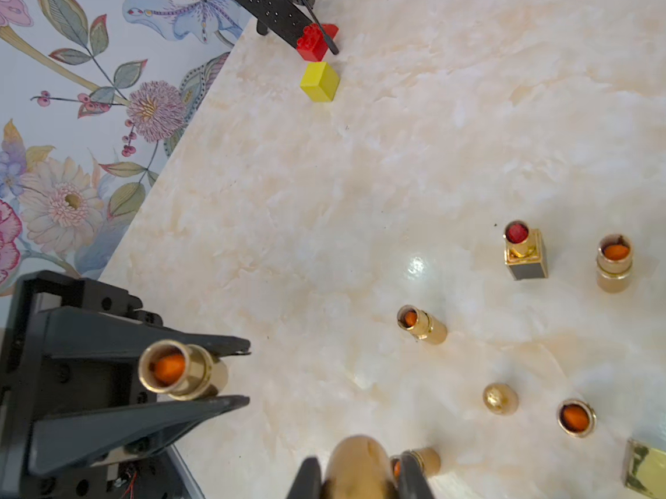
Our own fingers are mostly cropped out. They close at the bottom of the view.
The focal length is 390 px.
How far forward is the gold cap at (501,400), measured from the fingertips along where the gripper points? approx. 4.6 in
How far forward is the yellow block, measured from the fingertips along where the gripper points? approx. 16.3 in
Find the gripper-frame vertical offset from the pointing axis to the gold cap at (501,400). 3.6 in down
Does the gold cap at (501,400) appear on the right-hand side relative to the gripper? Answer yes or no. yes
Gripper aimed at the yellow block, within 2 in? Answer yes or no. no
